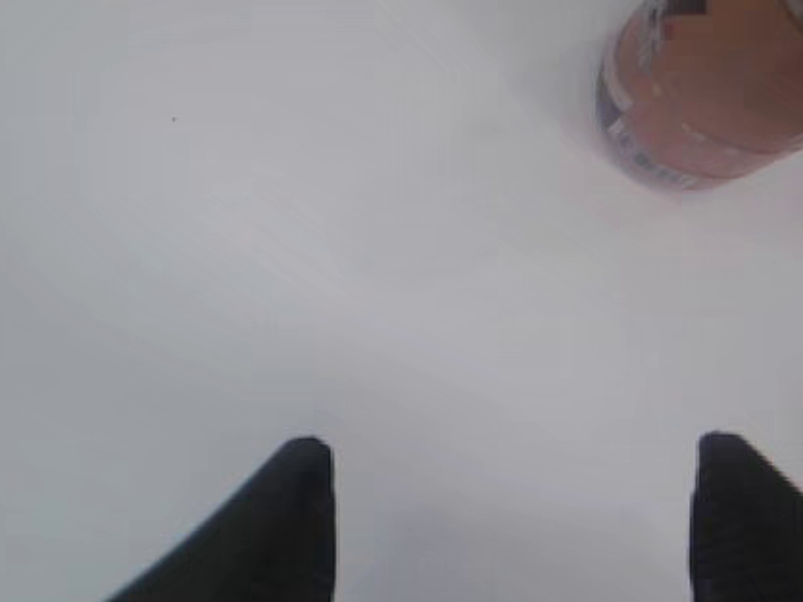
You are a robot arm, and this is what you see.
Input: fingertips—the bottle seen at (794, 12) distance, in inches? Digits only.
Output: 5
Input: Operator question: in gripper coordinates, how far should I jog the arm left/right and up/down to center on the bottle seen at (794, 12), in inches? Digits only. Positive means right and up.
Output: [2, 2]
